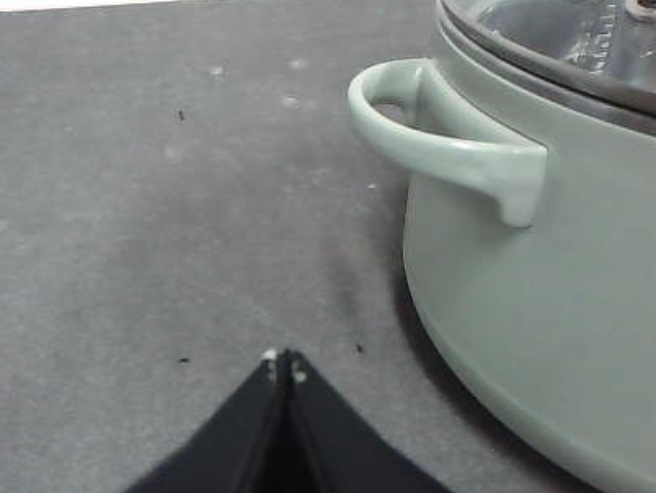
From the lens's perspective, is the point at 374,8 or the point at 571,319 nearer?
the point at 571,319

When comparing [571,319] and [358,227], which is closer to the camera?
[571,319]

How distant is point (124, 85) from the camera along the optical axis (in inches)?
21.53

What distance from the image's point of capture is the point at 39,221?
1.298ft

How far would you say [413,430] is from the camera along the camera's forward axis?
280 millimetres

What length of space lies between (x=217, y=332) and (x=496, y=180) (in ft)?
0.53

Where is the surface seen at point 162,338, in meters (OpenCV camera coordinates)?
(-0.072, 0.040, 0.320)

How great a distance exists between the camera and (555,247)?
0.21 m

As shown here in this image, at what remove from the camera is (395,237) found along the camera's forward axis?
1.255 feet

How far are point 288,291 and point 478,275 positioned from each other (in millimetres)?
126

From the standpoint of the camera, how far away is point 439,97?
0.770 ft

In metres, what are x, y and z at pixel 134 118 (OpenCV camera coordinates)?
(-0.133, -0.088, 0.501)

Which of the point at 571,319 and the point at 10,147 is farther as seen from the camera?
the point at 10,147

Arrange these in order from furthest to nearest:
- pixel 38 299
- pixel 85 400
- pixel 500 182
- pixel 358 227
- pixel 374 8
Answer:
pixel 374 8 → pixel 358 227 → pixel 38 299 → pixel 85 400 → pixel 500 182

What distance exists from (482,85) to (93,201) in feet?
0.87

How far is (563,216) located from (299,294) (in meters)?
0.16

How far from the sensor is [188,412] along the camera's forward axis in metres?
0.29

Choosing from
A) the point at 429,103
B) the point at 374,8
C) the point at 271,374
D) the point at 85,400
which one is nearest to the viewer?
the point at 271,374

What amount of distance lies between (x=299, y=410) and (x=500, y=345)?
0.15 m

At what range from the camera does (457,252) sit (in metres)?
0.25

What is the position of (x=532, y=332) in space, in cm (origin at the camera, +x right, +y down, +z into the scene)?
(6.1, 2.6, 22.8)

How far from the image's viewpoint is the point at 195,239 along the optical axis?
0.38 meters

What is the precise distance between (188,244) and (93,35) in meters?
0.35
